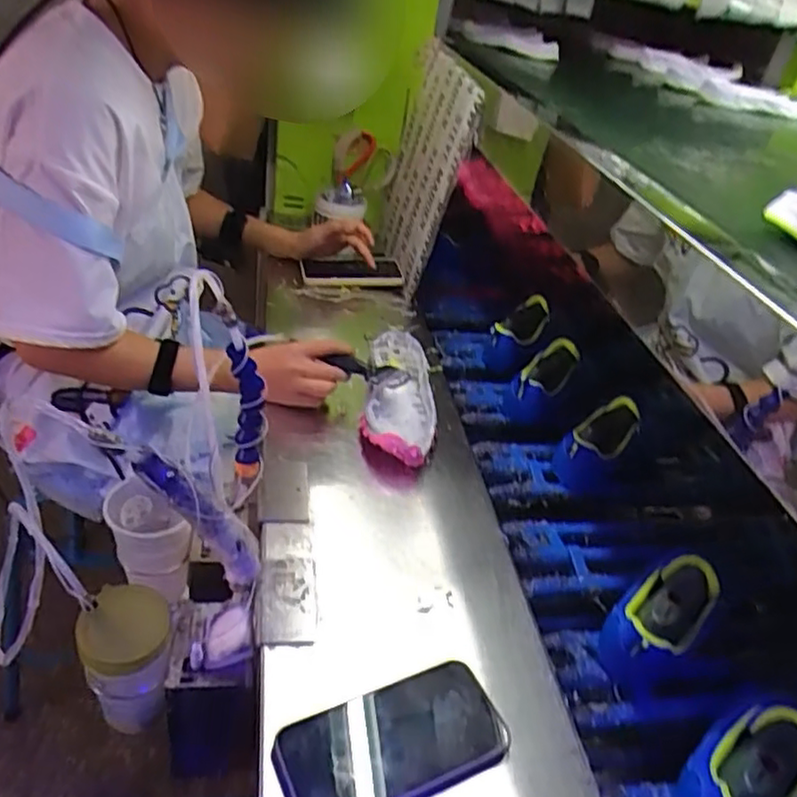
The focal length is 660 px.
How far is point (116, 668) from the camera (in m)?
0.564
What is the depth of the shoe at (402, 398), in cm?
82.2
